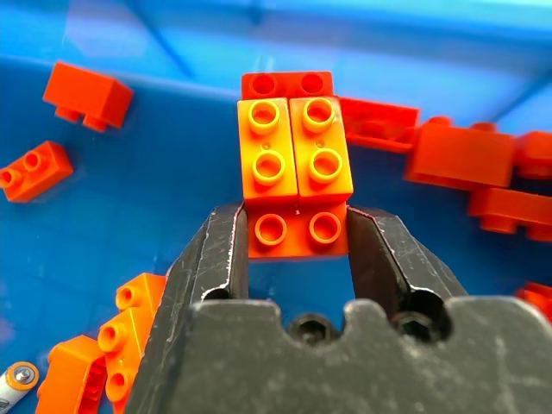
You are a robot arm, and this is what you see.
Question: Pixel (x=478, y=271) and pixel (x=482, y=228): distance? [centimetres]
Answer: 1.7

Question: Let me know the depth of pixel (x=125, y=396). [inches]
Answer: 4.6

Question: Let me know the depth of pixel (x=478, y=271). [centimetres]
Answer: 13.0

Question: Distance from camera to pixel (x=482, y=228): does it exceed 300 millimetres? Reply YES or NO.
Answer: NO

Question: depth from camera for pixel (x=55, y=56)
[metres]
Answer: 0.173

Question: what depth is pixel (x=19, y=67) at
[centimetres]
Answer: 17.5

